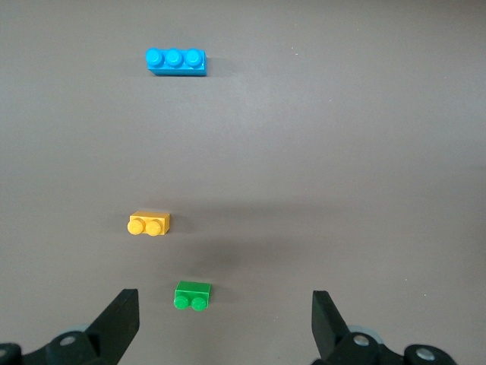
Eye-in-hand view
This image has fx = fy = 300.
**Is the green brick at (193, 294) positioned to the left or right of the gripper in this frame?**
It's left for the green brick at (193, 294).

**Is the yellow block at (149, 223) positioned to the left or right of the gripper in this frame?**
It's left for the yellow block at (149, 223).

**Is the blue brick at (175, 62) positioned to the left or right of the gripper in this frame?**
It's left for the blue brick at (175, 62).

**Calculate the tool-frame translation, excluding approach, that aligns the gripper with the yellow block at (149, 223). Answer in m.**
You'd move 0.155 metres to the left and 0.034 metres down.

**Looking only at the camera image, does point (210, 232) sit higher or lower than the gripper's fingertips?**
In the camera image, point (210, 232) appears higher than the gripper's fingertips.

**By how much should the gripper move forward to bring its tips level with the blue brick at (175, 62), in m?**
0.327 metres along the approach axis.

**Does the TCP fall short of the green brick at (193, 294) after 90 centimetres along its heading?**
no

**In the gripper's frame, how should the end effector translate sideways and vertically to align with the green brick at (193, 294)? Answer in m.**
The in-plane displacement from the gripper axis to the green brick at (193, 294) amounts to 0.087 metres to the left and 0.171 metres down.

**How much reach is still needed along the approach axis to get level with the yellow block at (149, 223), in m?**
0.342 metres or so.

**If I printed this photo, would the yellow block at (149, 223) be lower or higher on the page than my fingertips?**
The yellow block at (149, 223) is higher in the photo.

